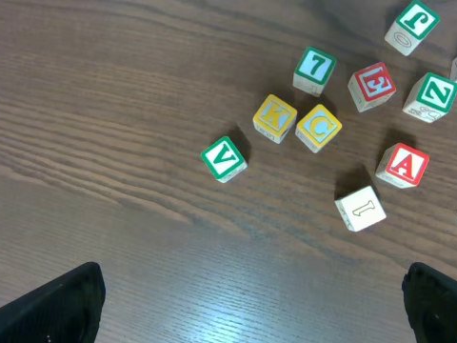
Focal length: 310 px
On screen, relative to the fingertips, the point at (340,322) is lower.
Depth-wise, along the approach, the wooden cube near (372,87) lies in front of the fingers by 20.8 cm.
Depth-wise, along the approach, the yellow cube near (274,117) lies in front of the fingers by 19.9 cm.
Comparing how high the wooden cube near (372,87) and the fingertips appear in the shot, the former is higher.
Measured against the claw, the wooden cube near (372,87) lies right.
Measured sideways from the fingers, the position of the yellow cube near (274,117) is 2.2 cm right.
